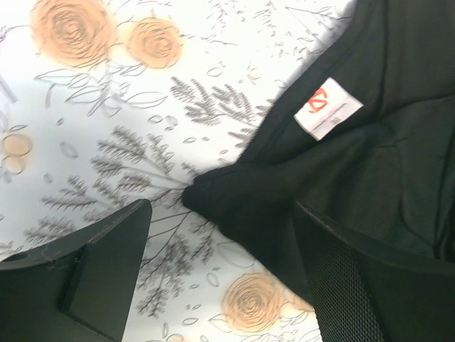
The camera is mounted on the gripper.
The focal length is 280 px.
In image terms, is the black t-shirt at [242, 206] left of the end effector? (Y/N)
N.

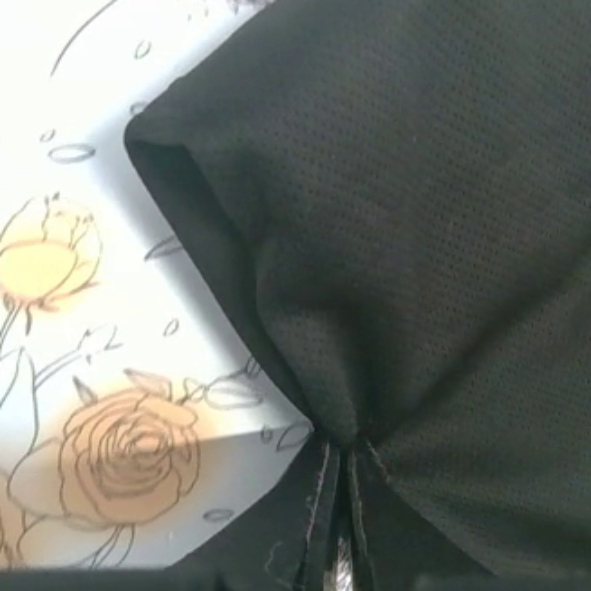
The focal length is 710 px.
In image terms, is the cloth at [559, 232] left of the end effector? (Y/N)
N.

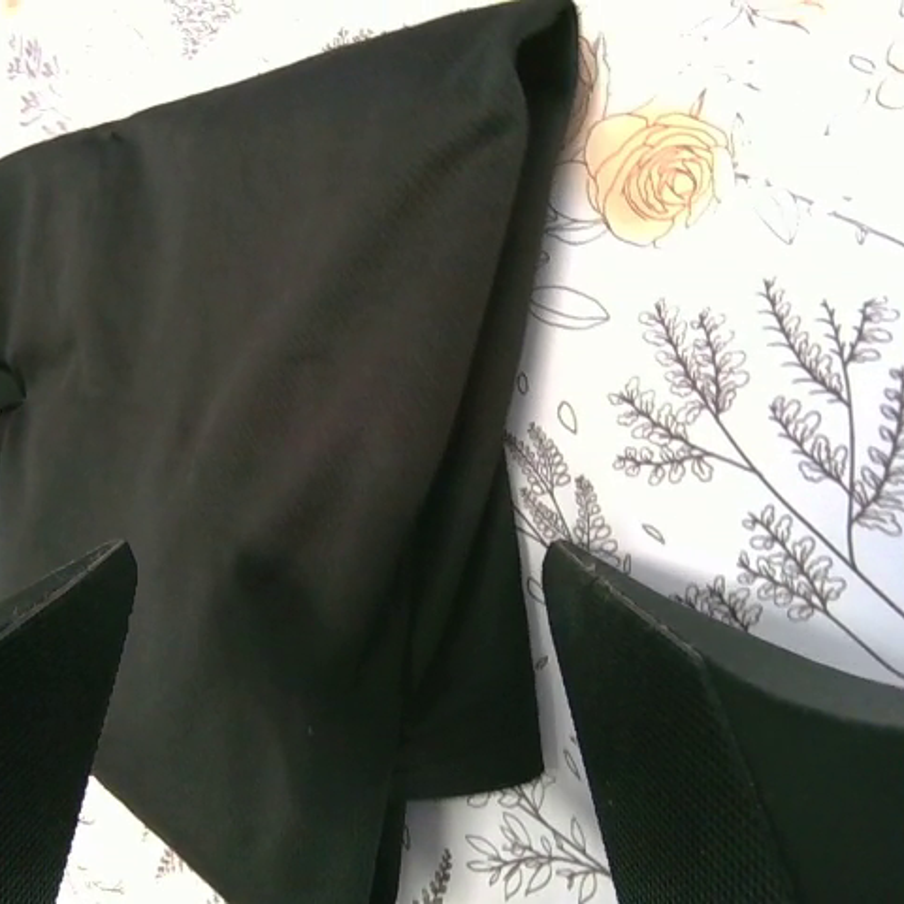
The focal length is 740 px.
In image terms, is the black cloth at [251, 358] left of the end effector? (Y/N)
Y.

